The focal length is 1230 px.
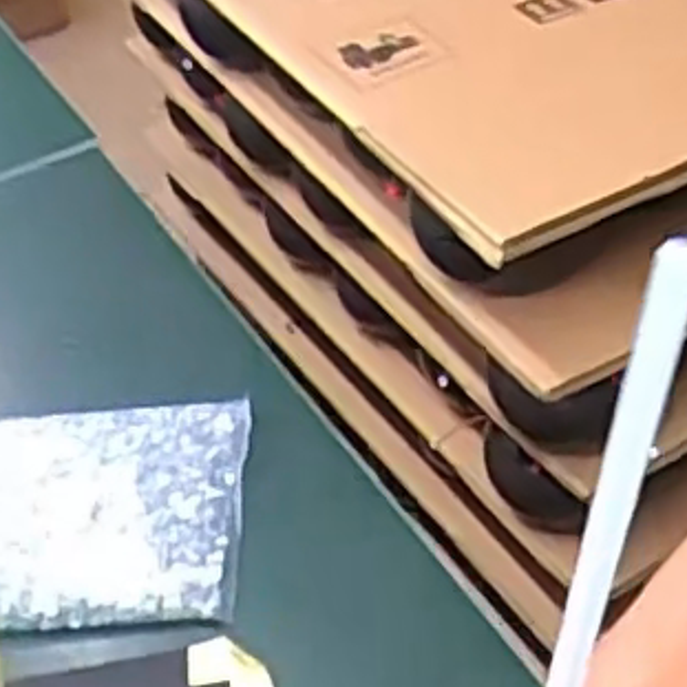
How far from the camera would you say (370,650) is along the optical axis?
2.463 ft

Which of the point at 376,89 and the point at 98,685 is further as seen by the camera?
the point at 376,89

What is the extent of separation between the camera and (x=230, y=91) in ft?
3.847

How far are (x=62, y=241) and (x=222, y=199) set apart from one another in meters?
0.260

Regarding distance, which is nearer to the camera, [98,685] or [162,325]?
[98,685]

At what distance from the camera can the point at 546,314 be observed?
0.829 m

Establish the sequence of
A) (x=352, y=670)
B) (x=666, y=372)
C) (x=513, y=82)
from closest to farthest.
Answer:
(x=666, y=372) → (x=352, y=670) → (x=513, y=82)

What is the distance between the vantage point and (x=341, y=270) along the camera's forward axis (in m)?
1.134

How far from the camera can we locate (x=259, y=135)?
3.788 feet

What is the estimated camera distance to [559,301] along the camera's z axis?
0.827m

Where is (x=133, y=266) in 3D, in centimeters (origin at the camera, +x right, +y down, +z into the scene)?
(-19.7, -7.2, 119.7)

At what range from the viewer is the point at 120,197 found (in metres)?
1.231

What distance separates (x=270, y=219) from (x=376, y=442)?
243 millimetres

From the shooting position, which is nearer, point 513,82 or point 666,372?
point 666,372

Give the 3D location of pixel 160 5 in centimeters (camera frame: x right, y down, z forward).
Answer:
(-17.6, -32.6, 124.1)

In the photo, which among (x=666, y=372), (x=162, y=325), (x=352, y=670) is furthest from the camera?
(x=162, y=325)

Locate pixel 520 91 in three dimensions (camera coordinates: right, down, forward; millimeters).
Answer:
(120, -171, 846)

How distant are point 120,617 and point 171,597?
0.034m

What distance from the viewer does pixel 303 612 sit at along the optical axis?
779 mm

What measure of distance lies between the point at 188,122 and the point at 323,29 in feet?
1.516

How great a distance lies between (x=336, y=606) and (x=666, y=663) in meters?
0.345

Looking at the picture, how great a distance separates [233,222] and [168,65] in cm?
18.6

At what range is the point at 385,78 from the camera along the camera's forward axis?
90.6cm
